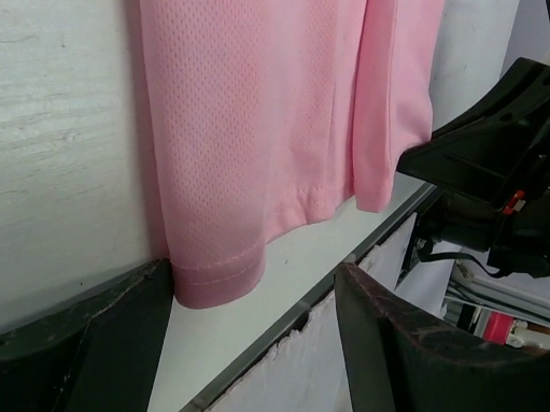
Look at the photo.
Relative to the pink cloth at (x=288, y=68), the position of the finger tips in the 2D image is lower.
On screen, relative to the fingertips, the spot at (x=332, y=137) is higher.
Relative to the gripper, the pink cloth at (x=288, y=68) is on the right.
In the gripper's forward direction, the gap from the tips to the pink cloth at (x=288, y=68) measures 0.07 meters.
